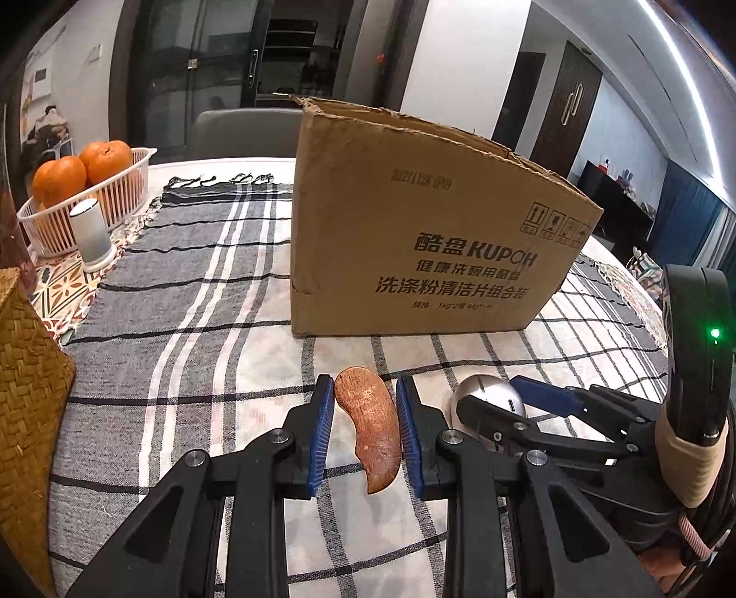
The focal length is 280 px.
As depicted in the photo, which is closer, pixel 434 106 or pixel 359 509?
pixel 359 509

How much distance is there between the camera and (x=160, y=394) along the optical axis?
143 millimetres

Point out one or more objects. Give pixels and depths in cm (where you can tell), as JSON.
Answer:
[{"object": "woven wicker box", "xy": [28, 391]}, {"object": "open cardboard box", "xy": [414, 239], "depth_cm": 15.5}, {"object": "small white cylinder", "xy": [92, 237]}]

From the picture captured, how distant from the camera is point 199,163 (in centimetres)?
46.3

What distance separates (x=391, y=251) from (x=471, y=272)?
0.063 metres

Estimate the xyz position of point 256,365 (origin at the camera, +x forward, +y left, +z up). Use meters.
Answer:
(0.178, 0.073, -0.035)

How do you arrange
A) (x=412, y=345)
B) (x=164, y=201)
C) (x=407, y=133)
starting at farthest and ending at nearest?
1. (x=164, y=201)
2. (x=412, y=345)
3. (x=407, y=133)

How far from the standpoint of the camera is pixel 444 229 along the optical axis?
0.500 ft

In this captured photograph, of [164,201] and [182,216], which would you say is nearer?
[182,216]

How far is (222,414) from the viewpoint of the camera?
0.148 metres

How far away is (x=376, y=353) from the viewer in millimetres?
208

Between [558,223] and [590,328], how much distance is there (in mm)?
241

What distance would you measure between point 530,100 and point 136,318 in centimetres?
341.5

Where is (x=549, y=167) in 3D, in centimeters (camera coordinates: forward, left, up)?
(219.7, -191.9, 151.6)

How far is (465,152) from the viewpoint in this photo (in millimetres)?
119

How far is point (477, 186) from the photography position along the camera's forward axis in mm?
133

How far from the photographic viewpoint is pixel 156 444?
0.394ft

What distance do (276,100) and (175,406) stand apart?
11.050 ft
